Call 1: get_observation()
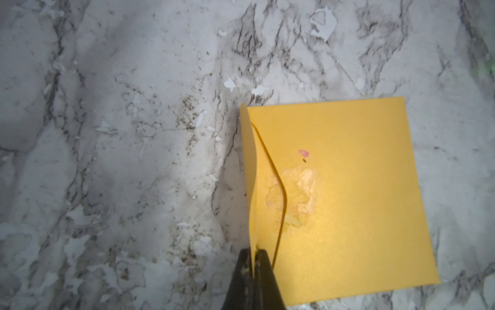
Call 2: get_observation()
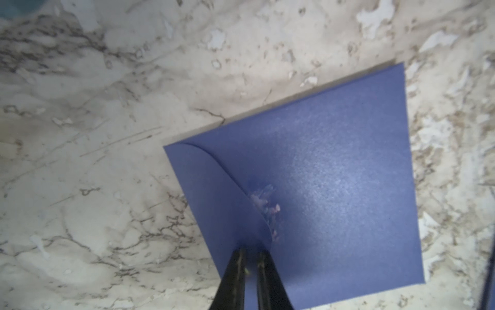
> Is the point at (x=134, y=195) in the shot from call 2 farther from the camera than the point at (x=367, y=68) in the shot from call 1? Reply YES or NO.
NO
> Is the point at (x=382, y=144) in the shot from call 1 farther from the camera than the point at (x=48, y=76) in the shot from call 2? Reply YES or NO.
YES
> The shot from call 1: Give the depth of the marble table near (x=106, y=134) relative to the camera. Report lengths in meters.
~0.101 m
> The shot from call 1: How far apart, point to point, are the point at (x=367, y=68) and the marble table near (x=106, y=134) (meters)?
~0.176 m
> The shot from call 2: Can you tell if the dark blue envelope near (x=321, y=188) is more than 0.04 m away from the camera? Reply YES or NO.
YES
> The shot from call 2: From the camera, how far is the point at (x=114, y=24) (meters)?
~0.078 m
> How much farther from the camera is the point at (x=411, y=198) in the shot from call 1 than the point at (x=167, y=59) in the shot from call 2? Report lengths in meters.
0.030 m
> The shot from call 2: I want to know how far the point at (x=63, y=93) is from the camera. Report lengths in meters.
~0.085 m
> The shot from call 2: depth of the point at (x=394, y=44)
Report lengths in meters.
~0.075 m
